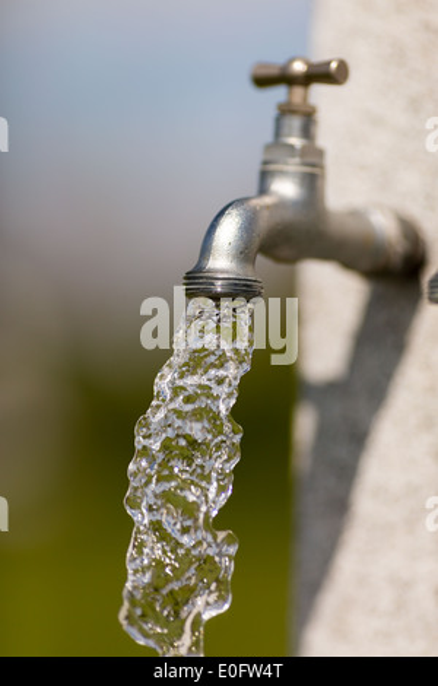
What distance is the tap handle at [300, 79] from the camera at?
around 63.3 cm
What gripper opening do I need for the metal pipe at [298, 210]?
around 9.1 cm
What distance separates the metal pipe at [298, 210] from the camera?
around 62.0 cm
